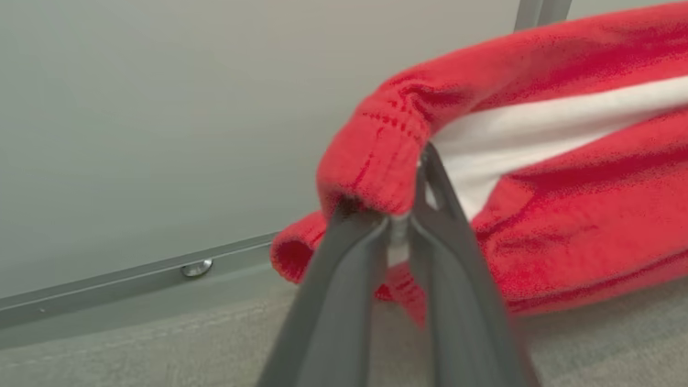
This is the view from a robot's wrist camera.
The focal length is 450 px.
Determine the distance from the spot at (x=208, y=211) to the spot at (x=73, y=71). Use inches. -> 7
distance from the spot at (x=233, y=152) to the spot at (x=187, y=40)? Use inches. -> 5
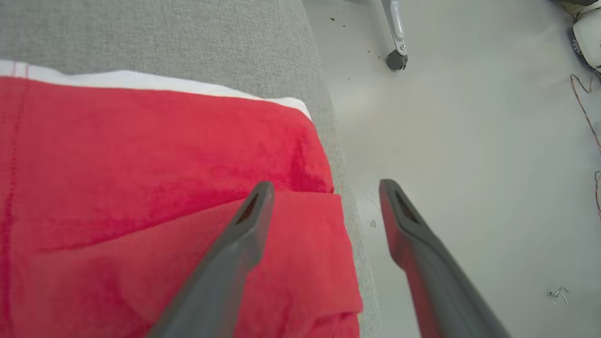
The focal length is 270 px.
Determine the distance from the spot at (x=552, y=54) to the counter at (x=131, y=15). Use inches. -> 85
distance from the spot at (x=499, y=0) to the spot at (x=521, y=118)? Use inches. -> 27
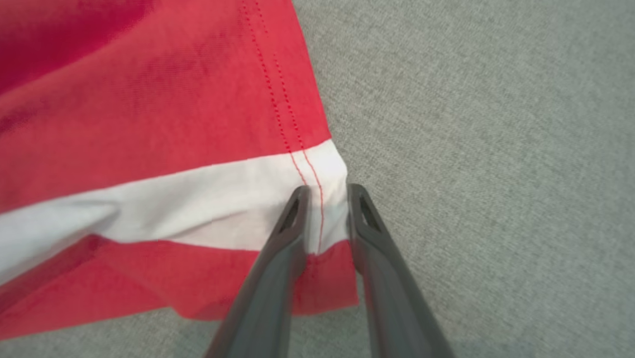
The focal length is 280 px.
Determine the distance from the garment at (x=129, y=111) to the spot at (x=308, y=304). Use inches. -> 4
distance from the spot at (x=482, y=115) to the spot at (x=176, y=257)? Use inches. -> 5
